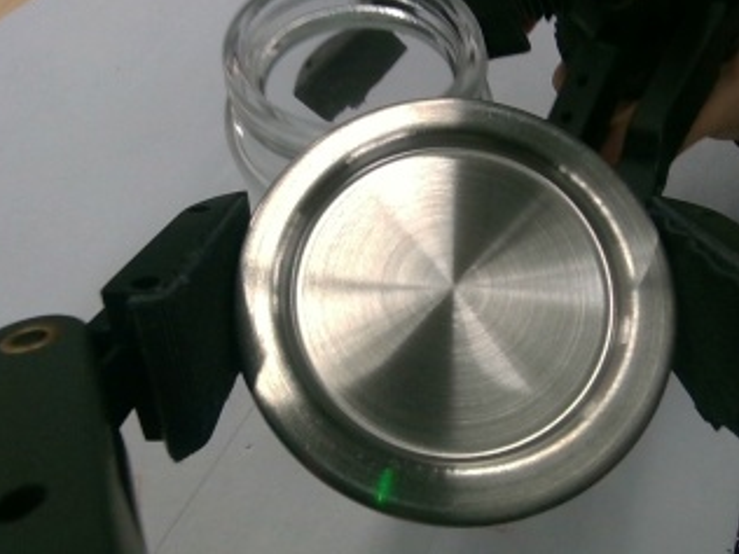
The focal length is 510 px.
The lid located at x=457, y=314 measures 7 centimeters across.
